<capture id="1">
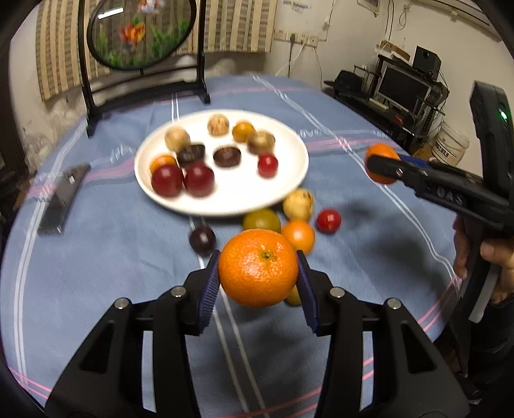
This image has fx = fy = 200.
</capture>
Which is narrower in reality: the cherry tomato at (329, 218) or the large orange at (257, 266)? cherry tomato
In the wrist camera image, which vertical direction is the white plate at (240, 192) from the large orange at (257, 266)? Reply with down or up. up
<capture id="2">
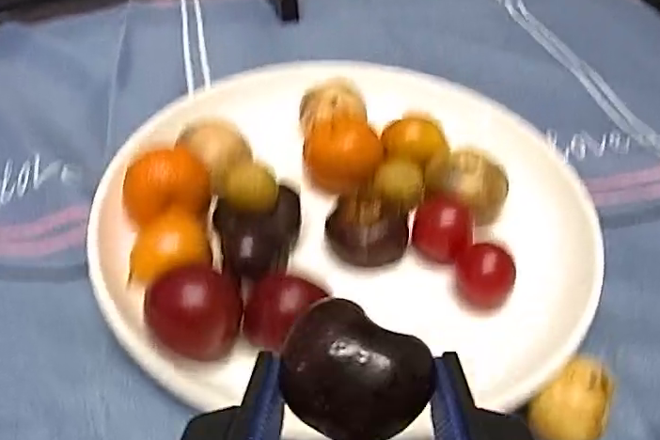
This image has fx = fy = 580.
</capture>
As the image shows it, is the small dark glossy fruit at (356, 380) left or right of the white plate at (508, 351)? left
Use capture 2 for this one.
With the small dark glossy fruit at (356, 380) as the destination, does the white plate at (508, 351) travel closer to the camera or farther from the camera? closer
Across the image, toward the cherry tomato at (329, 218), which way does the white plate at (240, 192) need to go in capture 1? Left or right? right
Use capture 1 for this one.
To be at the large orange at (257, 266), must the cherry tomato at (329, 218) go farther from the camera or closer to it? closer
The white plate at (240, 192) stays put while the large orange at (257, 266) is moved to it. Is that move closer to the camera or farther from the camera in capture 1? farther
